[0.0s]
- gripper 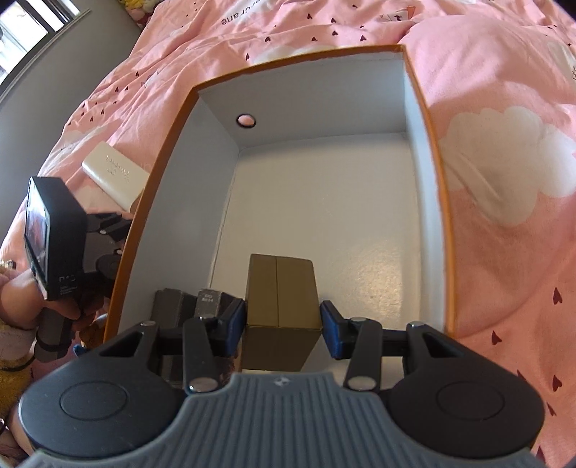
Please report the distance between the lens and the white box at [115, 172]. About 12.9 inches
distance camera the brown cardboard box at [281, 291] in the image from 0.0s About 5.6 inches
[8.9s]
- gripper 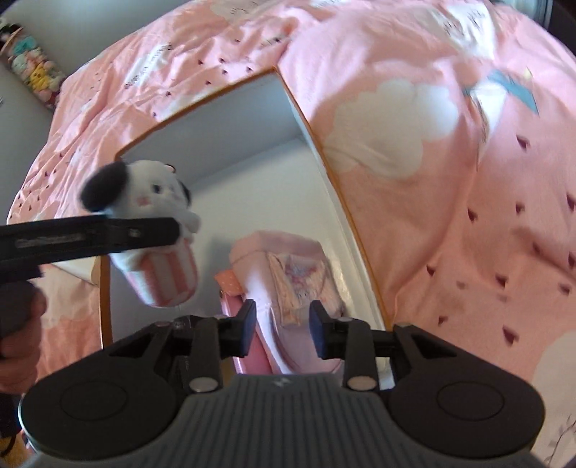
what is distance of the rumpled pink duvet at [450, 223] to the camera About 8.9 inches
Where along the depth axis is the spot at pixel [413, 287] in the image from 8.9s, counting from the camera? About 8.9 inches
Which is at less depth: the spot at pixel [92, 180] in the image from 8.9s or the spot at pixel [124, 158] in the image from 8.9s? The spot at pixel [92, 180] in the image from 8.9s
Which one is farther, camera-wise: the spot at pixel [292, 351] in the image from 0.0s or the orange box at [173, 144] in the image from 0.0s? The orange box at [173, 144] in the image from 0.0s
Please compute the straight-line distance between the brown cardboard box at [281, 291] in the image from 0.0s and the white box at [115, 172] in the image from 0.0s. About 13.1 inches
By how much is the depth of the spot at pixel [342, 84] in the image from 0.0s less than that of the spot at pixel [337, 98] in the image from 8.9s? 2.2 inches
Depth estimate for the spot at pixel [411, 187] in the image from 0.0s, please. About 9.6 inches
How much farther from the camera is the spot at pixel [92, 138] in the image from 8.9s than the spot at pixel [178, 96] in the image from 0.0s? 3.0 inches
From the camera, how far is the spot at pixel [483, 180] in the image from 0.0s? About 7.0 inches
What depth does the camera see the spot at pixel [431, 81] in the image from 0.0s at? About 8.8 inches
